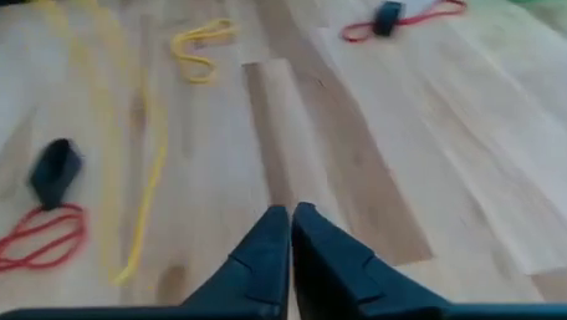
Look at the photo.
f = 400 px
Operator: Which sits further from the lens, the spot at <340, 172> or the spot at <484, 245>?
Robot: The spot at <340, 172> is the more distant one.
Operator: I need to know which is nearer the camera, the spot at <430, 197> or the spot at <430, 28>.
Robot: the spot at <430, 197>
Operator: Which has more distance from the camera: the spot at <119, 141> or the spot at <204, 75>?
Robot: The spot at <204, 75> lies farther out.
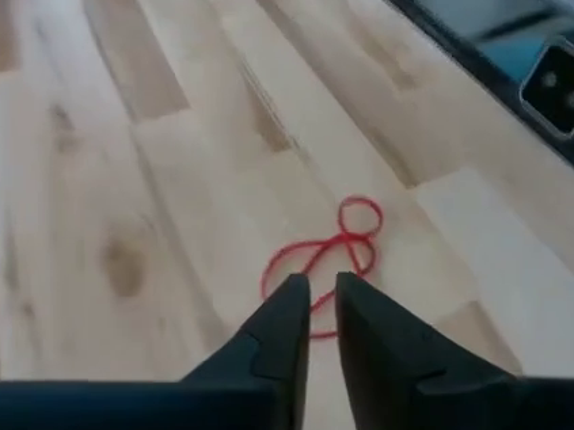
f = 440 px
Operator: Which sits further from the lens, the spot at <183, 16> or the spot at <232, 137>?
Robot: The spot at <183, 16> is the more distant one.
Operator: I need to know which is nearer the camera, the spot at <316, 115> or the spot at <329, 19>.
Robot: the spot at <316, 115>
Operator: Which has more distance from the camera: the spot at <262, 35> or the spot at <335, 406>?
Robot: The spot at <262, 35> lies farther out.
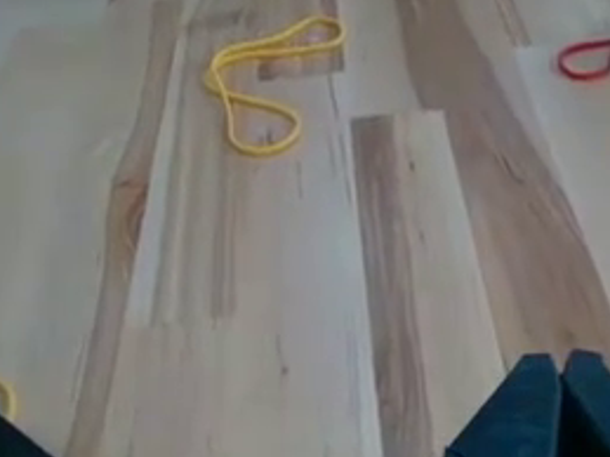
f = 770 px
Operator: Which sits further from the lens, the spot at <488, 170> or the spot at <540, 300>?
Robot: The spot at <488, 170> is the more distant one.
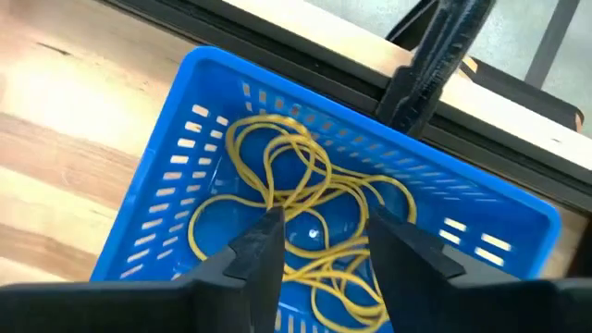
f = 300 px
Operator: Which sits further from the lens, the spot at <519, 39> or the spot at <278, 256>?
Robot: The spot at <519, 39> is the more distant one.
